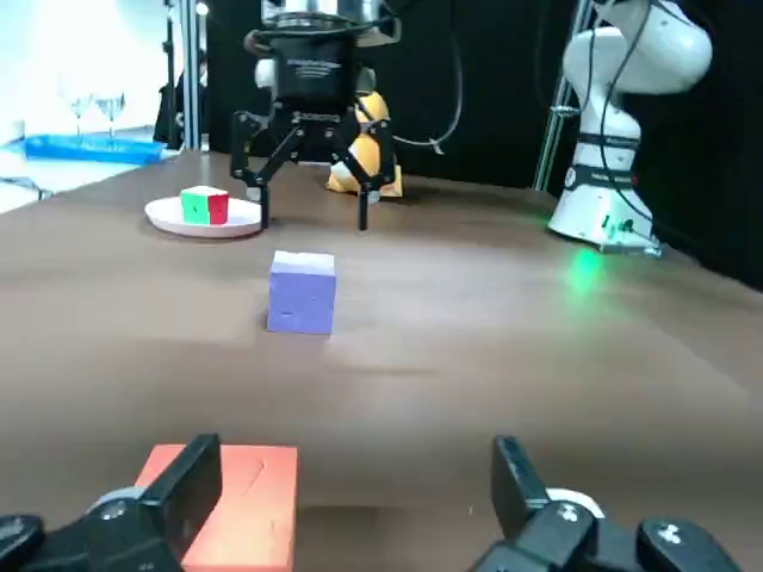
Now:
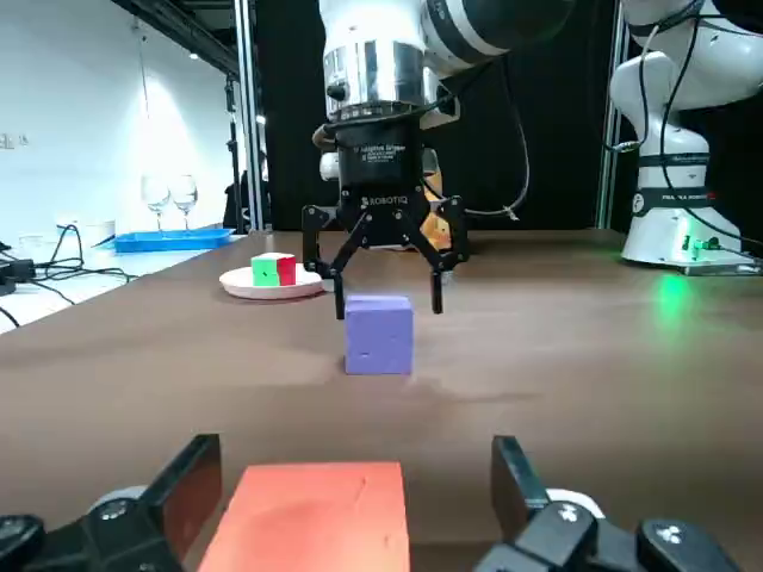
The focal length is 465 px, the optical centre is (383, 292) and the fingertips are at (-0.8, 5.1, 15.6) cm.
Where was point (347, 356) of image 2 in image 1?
[270, 314]
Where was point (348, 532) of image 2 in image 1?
[238, 517]
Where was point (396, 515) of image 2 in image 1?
[285, 501]
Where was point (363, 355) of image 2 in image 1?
[285, 315]
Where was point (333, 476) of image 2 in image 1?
[233, 459]
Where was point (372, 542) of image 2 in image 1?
[260, 527]
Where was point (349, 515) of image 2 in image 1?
[242, 500]
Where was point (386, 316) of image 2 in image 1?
[311, 280]
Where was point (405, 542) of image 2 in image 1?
[290, 529]
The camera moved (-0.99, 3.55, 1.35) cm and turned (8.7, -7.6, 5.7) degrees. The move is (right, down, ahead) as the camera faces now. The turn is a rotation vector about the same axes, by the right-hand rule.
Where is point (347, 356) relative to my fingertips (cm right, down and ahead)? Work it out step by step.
Same point in image 1: (270, 314)
Lens distortion: small
With the camera's turn undone = (270, 314) rotated by (-8.7, 7.6, -5.7) degrees = (338, 393)
Parallax in y = 393 - 356 = 37 px
Pixels from centre = 393 - 292 = 101 px
Depth = (focal length * move down - pixels from centre * move ahead) / parallax = (465 * 3.55 - 101 * 1.35) / 37 = (1650.75 - 136.35) / 37 = 1514.4 / 37 = 40.9 cm
Right of the camera = (x - centre x) * depth / focal length = (347 - 383) * 40.9 / 465 = -3.2 cm
Down from the camera = (y - centre y) * depth / focal length = (356 - 292) * 40.9 / 465 = 5.6 cm
Offset = (right, down, depth) - fingertips = (-3.2, 5.6, 40.9) - (-0.8, 5.1, 15.6) = (-2.4, 0.5, 25.3) cm
Between the fingers? no
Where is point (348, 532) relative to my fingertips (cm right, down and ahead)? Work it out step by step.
Same point in image 1: (238, 517)
Lens distortion: small
With the camera's turn undone = (238, 517) rotated by (-8.7, 7.6, -5.7) degrees = (321, 615)
Parallax in y = 615 - 532 = 83 px
Pixels from centre = 615 - 292 = 323 px
Depth = (focal length * move down - pixels from centre * move ahead) / parallax = (465 * 3.55 - 323 * 1.35) / 83 = (1650.75 - 436.05) / 83 = 1214.7 / 83 = 14.6 cm
Right of the camera = (x - centre x) * depth / focal length = (348 - 383) * 14.6 / 465 = -1.1 cm
Down from the camera = (y - centre y) * depth / focal length = (532 - 292) * 14.6 / 465 = 7.5 cm
Offset = (right, down, depth) - fingertips = (-1.1, 7.5, 14.6) - (-0.8, 5.1, 15.6) = (-0.3, 2.4, -1.0) cm
Between the fingers? no
